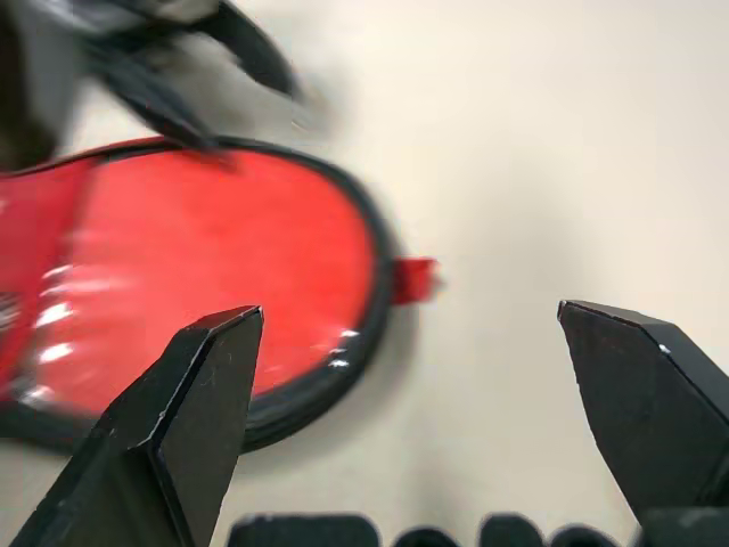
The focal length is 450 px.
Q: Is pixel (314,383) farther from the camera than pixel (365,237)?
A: no
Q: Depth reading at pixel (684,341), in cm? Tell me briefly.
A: Somewhere near 7.3 centimetres.
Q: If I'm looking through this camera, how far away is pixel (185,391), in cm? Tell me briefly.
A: About 6.5 centimetres.
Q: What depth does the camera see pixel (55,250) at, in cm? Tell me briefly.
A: Looks like 21.0 centimetres.
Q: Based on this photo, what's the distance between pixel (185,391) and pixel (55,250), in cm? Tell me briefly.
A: Looks like 18.8 centimetres.
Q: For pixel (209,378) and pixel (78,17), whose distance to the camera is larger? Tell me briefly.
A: Pixel (78,17), it's more distant.
